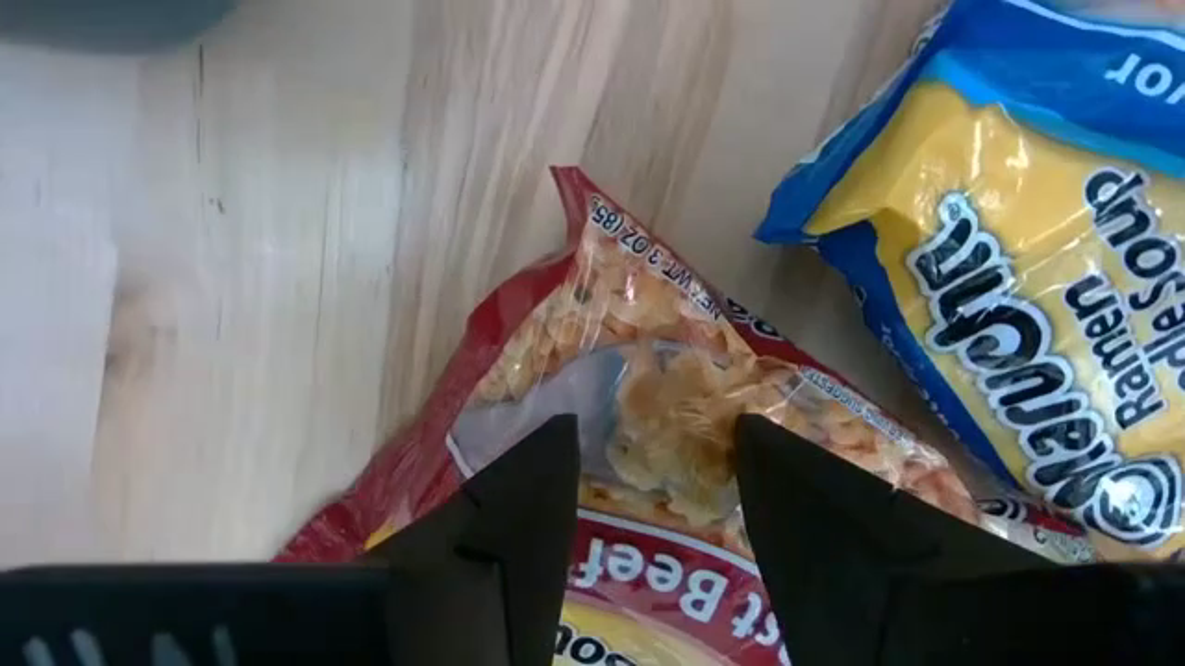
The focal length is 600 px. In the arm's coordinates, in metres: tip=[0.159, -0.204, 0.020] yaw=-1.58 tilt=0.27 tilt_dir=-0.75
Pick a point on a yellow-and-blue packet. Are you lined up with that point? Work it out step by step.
Yellow-and-blue packet: pixel (1010, 298)
Going straight down, the gripper lands at: (653, 442)
Offset right in the image ≈ 0.065 m
Offset up in the image ≈ 0.026 m
Image right, in the arm's axes = (cos(yaw), sin(yaw)) = (cos(-1.58), sin(-1.58)) = (-0.009, -1.000)
Image up, in the arm's axes = (-sin(yaw), cos(yaw)) = (1.000, -0.009)
Move = offset right * image right + offset up * image up = 0.065 * (-0.009, -1.000) + 0.026 * (1.000, -0.009) = (0.025, -0.065) m
Goal = tip + move = (0.159, -0.204) + (0.025, -0.065) = (0.184, -0.269) m
Distance to move = sqrt(0.025^2 + (-0.065)^2) = 0.070 m
Lined up (within 0.02 m)? 0.070 >= 0.02, so no
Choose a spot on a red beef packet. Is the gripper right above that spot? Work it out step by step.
Red beef packet: pixel (648, 396)
Going straight down, the gripper lands at: (653, 442)
Offset right in the image ≈ -0.002 m
Offset up in the image ≈ 0.009 m
Image right, in the arm's axes = (cos(yaw), sin(yaw)) = (cos(-1.58), sin(-1.58)) = (-0.009, -1.000)
Image up, in the arm's axes = (-sin(yaw), cos(yaw)) = (1.000, -0.009)
Move = offset right * image right + offset up * image up = -0.002 * (-0.009, -1.000) + 0.009 * (1.000, -0.009) = (0.009, 0.002) m
Goal = tip + move = (0.159, -0.204) + (0.009, 0.002) = (0.168, -0.202) m
Distance to move = sqrt(0.009^2 + 0.002^2) = 0.009 m
Lined up (within 0.02 m)? 0.009 < 0.02, so yes
